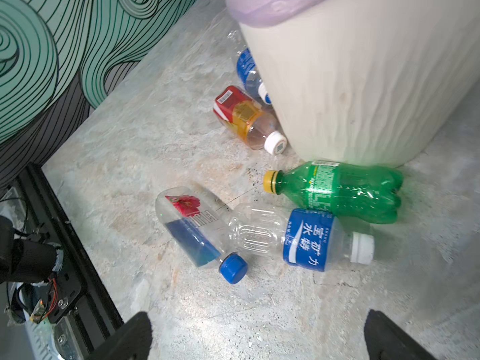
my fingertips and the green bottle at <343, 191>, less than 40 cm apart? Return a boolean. True
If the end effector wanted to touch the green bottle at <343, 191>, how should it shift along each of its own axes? Right: 9.9 cm, down: 2.3 cm, forward: 16.3 cm
